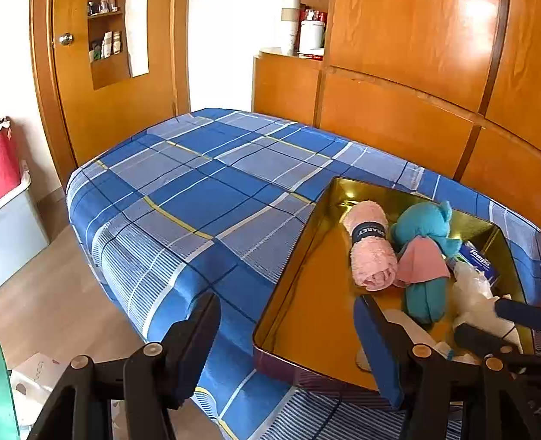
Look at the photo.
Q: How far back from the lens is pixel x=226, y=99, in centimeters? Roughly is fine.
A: About 151 cm from the camera.
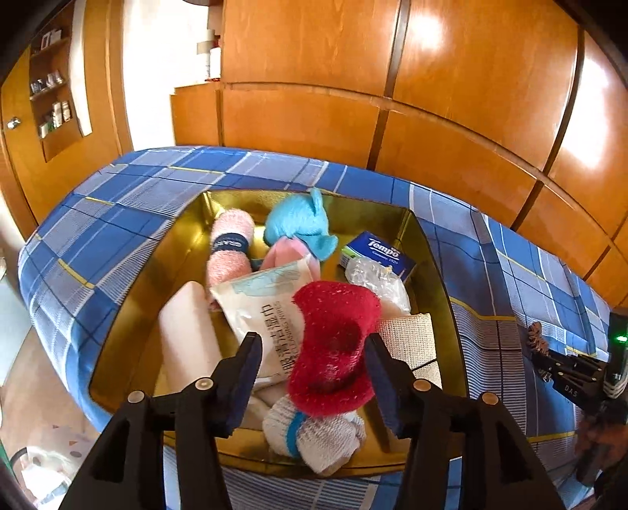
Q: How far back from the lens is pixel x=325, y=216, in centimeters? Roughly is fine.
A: About 22 cm from the camera.
